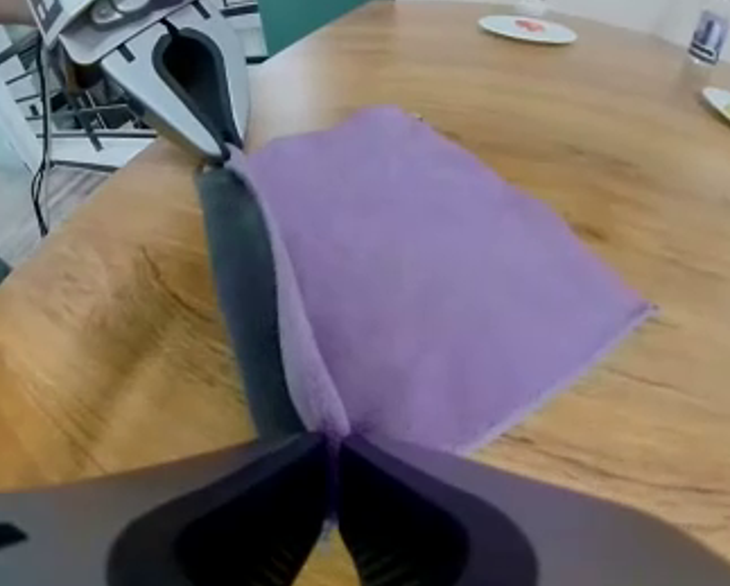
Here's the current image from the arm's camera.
Straight-line distance, the surface at (82, 265) to the surface at (618, 132): 17.3 inches.
Measured from the camera, the closer of the towel seen at (423, 277) and the surface at (369, 78) is the towel seen at (423, 277).
Of the two, the surface at (23, 281) and the surface at (640, 385), the farther is the surface at (23, 281).
The surface at (177, 195) lies at roughly 8.9 inches from the camera.
The distance separating the towel seen at (423, 277) and the surface at (369, 78) is roughly 11.1 inches.
Between the surface at (177, 195) and the surface at (640, 385), the distance is 11.9 inches.
